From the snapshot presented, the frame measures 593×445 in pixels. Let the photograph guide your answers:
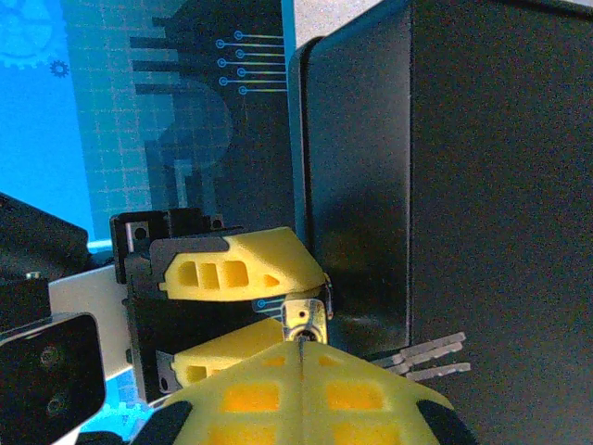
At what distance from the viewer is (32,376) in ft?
0.41

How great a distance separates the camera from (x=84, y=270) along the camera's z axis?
0.709 ft

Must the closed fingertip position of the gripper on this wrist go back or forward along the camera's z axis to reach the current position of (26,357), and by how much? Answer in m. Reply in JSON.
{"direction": "forward", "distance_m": 0.029}

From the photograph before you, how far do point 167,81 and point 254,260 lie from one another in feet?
2.27

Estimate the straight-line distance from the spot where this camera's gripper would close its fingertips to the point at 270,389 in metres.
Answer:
0.02

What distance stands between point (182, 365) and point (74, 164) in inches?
26.14

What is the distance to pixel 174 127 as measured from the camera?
2.379 feet

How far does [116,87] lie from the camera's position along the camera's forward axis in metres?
0.69

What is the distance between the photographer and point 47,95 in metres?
0.65

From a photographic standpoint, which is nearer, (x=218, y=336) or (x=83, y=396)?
(x=83, y=396)

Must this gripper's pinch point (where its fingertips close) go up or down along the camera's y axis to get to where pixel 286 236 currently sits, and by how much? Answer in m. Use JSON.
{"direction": "up", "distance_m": 0.030}

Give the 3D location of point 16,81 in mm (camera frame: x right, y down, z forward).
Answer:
(-499, -257, 636)

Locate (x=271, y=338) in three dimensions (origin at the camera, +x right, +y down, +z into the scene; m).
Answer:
(-0.012, 0.050, 0.163)

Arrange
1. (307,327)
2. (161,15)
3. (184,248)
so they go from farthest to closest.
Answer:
(161,15) > (184,248) > (307,327)

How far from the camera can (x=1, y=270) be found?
187 mm

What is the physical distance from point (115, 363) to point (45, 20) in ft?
2.40

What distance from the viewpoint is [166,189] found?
0.73 meters

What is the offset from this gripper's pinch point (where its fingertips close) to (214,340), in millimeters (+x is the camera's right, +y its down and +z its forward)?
(-41, 19, 77)

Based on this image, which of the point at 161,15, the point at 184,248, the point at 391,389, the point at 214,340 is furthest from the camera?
the point at 161,15

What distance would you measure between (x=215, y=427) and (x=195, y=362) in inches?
4.02

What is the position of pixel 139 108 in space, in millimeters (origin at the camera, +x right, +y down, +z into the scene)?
(-308, -228, 702)

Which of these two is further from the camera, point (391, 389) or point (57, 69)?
point (57, 69)

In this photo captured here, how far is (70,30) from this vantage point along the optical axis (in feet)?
2.14

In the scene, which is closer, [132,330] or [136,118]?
[132,330]

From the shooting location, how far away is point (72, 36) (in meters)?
0.66

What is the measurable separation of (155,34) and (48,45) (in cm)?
18.5
